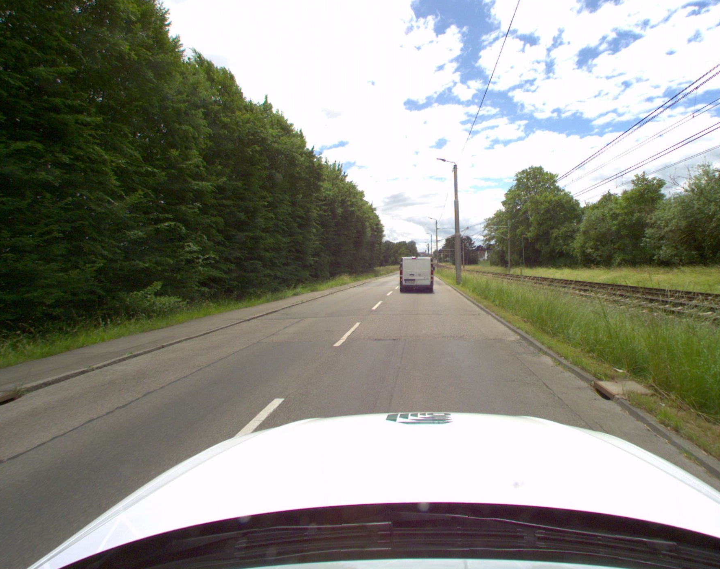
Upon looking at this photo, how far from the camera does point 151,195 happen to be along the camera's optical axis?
50.0 ft

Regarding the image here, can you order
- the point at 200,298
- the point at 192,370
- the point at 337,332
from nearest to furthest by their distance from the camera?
the point at 192,370 → the point at 337,332 → the point at 200,298

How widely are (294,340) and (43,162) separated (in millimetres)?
8052

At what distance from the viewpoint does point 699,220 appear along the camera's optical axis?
94.6ft

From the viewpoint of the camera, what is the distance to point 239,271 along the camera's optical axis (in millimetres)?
21684

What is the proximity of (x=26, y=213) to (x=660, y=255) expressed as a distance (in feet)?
136

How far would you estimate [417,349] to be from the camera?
7.12 m

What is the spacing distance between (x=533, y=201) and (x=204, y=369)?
6133 centimetres

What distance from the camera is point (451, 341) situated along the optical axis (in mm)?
7810

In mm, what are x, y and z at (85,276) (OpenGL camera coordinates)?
(-7095, 242, -11506)

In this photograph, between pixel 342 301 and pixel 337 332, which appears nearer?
pixel 337 332

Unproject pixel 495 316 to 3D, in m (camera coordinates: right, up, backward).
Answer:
(3.91, -0.90, -10.92)

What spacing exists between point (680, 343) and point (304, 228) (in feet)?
102

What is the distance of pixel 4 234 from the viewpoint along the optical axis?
10473mm

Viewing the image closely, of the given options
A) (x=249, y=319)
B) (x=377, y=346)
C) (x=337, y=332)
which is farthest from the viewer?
(x=249, y=319)

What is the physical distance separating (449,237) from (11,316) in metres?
56.0

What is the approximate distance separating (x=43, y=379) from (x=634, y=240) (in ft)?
150

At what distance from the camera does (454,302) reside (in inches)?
614

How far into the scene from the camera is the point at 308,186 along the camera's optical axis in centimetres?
3122

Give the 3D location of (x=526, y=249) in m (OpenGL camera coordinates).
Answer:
(31.24, 6.46, -69.95)

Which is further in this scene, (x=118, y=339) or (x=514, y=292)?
(x=514, y=292)

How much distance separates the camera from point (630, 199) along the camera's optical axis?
37.2 m

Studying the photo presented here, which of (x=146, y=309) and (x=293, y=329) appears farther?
(x=146, y=309)
